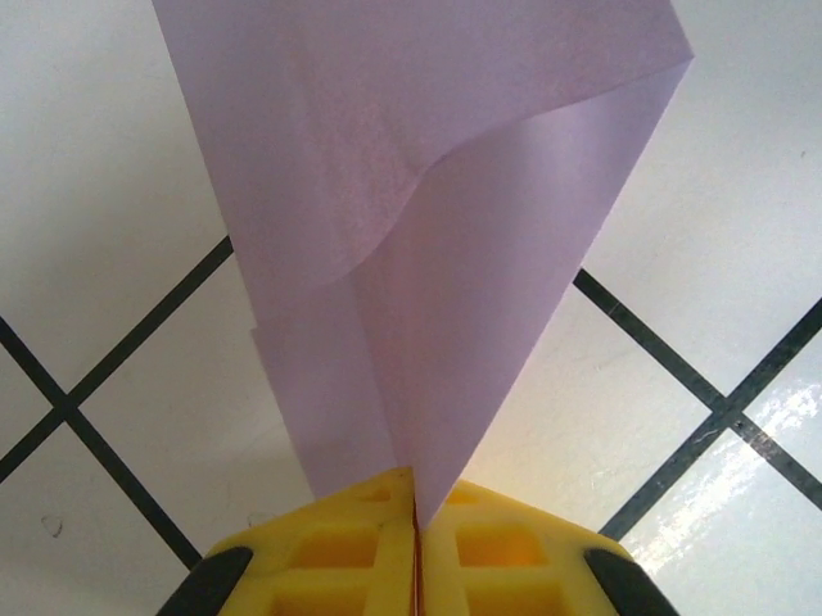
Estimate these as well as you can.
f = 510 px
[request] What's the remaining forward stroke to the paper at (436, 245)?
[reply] 3.5 centimeters.
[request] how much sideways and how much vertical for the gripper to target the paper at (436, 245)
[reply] 0.4 centimeters right / 3.6 centimeters up.
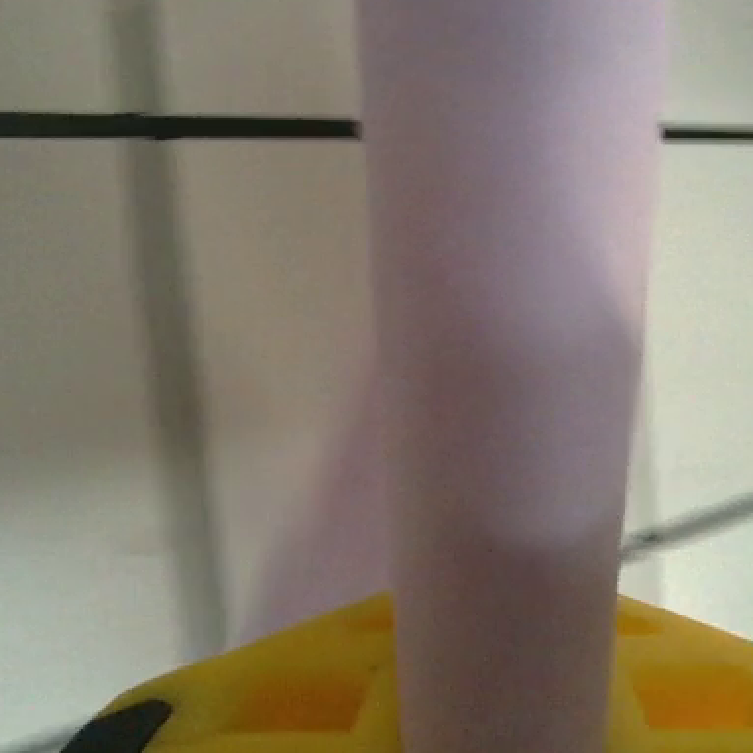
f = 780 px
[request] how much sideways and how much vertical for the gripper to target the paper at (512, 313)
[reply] 0.0 centimeters right / 5.2 centimeters up.
